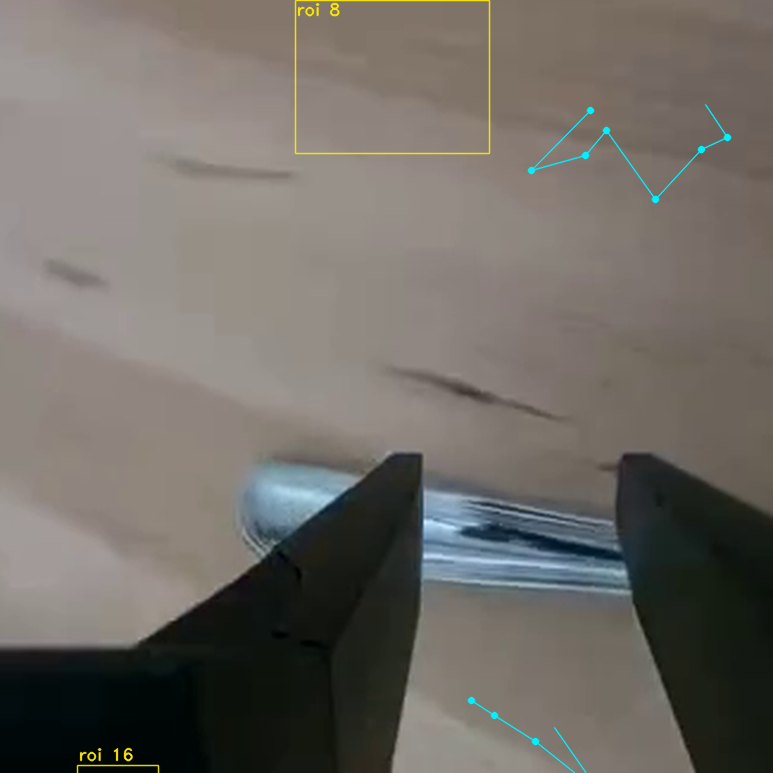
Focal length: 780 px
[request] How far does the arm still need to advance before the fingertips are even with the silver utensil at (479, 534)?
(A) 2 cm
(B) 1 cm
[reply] A
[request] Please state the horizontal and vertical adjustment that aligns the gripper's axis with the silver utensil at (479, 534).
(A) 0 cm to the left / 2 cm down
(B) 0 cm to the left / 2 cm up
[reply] A
